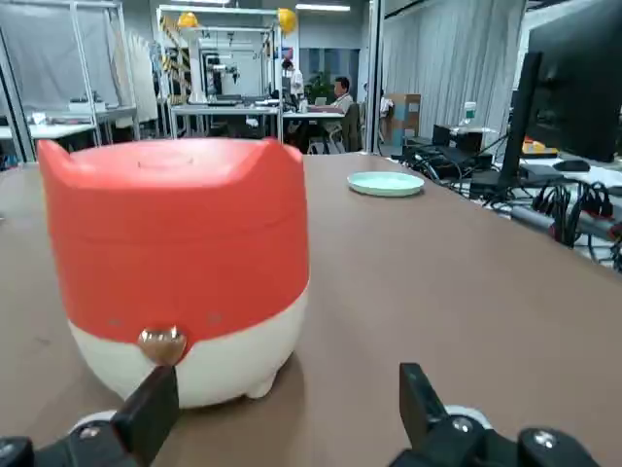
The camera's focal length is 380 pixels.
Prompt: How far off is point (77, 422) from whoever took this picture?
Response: Point (77, 422) appears at a camera distance of 26.1 centimetres.

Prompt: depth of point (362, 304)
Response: In this image, the depth of point (362, 304) is roughly 41.2 centimetres.

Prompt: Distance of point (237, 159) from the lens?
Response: Point (237, 159) sits 20.9 centimetres from the camera.

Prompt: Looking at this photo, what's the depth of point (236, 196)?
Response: The estimated depth of point (236, 196) from the camera is 19.6 centimetres.

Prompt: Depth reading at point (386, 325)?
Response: Measured from the camera, point (386, 325) is 37.4 centimetres away.

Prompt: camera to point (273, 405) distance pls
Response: Measured from the camera, point (273, 405) is 27.7 centimetres away.

